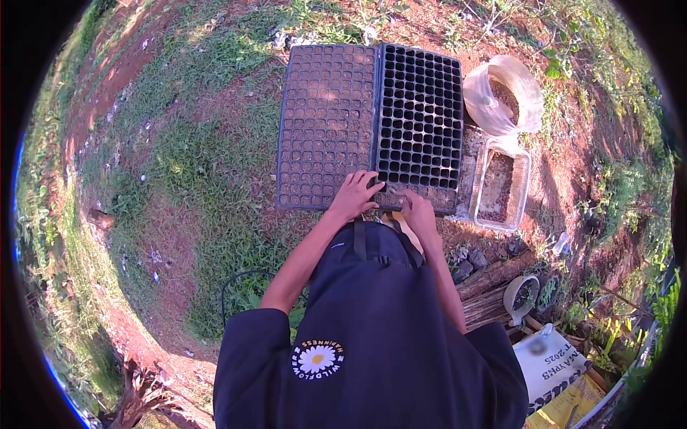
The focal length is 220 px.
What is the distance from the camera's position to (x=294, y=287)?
0.404m

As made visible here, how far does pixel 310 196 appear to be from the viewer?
0.619 meters

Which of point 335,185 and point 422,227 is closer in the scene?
point 422,227

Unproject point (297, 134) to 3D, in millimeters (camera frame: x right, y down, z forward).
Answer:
(-155, -233, 583)

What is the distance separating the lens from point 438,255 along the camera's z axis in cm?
44.3

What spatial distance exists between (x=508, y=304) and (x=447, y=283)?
1272mm

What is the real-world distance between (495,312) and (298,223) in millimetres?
1599

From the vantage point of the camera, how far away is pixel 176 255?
151.2 cm

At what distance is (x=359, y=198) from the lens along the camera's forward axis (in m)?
0.538

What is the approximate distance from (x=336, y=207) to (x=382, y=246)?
0.526ft

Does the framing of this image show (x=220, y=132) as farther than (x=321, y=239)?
Yes

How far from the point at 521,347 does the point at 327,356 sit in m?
1.545

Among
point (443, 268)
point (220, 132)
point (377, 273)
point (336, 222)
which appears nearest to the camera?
point (377, 273)

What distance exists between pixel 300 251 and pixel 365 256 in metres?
0.137

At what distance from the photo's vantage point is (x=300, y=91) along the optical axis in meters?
0.556

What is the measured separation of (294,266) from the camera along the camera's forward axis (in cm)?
41.7

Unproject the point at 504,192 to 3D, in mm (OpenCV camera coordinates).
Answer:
(555, -88, 657)

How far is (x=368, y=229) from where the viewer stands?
51.2 cm

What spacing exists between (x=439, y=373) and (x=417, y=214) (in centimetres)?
35.9

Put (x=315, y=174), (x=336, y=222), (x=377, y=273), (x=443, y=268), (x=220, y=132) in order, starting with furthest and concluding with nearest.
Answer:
1. (x=220, y=132)
2. (x=315, y=174)
3. (x=336, y=222)
4. (x=443, y=268)
5. (x=377, y=273)

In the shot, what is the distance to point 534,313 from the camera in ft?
4.096

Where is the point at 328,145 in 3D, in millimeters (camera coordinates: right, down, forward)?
(-65, -197, 590)
